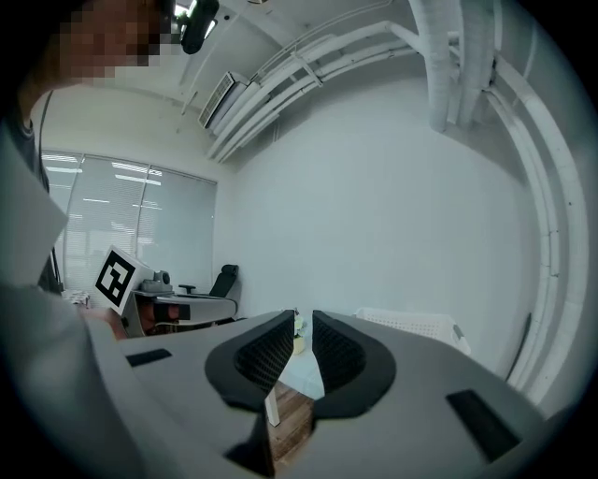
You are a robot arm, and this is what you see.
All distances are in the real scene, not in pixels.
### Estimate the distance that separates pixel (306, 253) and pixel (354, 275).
45 cm

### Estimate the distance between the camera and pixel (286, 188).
142 cm

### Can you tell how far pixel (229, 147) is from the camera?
177 cm

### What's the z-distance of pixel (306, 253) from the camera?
120 cm

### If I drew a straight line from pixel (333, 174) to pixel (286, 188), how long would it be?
53 cm

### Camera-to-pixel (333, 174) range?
108 cm

